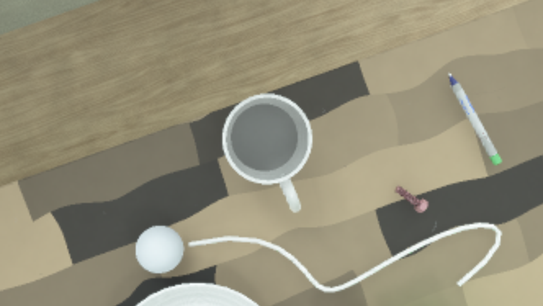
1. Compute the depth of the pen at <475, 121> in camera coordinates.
About 20.5 inches from the camera.
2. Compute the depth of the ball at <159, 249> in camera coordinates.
About 18.7 inches from the camera.
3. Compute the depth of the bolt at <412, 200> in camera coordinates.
About 20.5 inches from the camera.
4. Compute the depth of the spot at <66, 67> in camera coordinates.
About 43.6 inches from the camera.
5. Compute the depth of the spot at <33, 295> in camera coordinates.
About 20.4 inches from the camera.
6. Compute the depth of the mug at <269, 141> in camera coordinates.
About 20.4 inches from the camera.
